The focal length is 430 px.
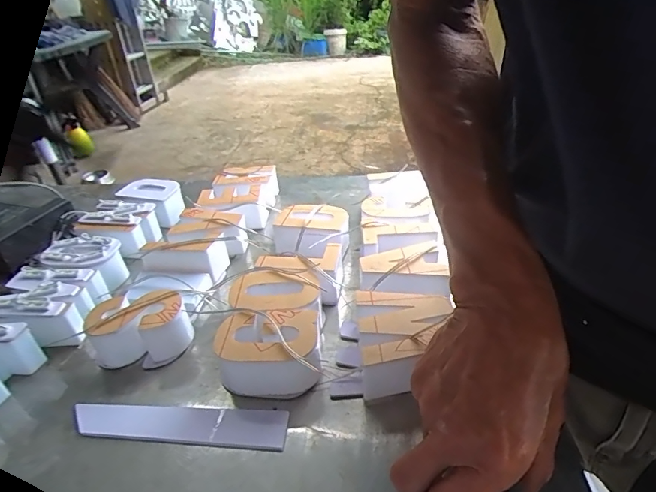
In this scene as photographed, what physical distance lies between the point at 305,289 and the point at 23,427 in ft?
0.886

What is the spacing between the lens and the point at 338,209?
1.684 feet

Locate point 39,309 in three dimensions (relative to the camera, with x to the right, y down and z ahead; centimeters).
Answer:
(-27.0, 5.9, 39.8)

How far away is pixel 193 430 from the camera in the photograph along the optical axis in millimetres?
331

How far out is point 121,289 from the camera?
1.511 feet

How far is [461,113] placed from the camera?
29.7cm

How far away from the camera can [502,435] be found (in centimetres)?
21.7

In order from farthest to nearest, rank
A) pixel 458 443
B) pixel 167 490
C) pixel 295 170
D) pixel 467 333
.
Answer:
1. pixel 295 170
2. pixel 167 490
3. pixel 467 333
4. pixel 458 443

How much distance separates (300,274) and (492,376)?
223mm

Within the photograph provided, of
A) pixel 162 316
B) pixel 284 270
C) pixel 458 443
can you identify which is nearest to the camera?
pixel 458 443

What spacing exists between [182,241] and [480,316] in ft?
1.139

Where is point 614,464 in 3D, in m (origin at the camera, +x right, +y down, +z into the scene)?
(0.257, 0.196, 0.382)

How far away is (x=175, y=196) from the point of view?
0.599 metres

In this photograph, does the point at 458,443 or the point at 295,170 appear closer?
the point at 458,443

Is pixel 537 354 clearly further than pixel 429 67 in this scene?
No

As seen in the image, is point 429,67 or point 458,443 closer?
point 458,443

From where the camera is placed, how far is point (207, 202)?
558mm

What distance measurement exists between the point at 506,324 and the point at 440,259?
0.662 ft

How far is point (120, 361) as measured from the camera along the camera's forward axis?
388 mm

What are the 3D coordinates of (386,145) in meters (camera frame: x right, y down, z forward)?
(0.396, -0.687, 2.893)

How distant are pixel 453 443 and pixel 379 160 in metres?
2.568

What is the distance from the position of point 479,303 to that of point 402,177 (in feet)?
1.137

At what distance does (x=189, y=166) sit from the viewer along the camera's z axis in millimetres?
2765
